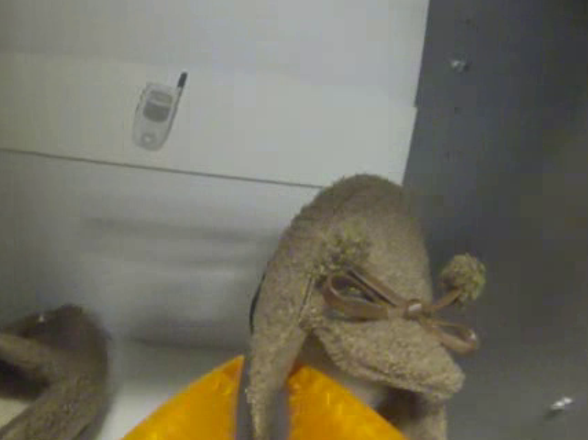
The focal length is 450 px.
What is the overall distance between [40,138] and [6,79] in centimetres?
5.1

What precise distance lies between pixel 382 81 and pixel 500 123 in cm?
10.6

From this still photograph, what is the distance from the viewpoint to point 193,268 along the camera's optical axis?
0.989 ft

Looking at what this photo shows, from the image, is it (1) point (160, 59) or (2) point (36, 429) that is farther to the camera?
(1) point (160, 59)

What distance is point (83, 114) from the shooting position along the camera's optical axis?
0.251 metres

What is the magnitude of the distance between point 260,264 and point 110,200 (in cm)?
11.3

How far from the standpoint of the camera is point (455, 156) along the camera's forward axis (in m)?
0.252

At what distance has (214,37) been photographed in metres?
0.258

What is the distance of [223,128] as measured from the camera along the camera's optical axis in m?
0.275

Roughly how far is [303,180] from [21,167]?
0.615 feet

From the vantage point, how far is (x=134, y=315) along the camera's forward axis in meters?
0.305

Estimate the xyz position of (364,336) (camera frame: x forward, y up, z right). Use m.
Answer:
(0.151, -0.046, 0.024)

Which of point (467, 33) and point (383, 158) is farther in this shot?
point (383, 158)

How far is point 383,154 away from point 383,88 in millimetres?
52

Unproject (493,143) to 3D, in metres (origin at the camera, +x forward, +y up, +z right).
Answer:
(0.219, 0.044, 0.106)

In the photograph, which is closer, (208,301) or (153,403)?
(153,403)

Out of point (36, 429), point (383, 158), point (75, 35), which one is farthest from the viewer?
point (383, 158)

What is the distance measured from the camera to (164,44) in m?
0.252

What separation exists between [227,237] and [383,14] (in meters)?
0.208

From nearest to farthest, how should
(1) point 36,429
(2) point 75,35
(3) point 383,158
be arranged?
1. (1) point 36,429
2. (2) point 75,35
3. (3) point 383,158

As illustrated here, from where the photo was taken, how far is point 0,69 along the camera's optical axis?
22.7 cm

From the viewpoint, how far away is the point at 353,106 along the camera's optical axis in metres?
0.291

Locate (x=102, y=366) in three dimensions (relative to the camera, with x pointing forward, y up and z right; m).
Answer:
(0.241, -0.104, -0.112)
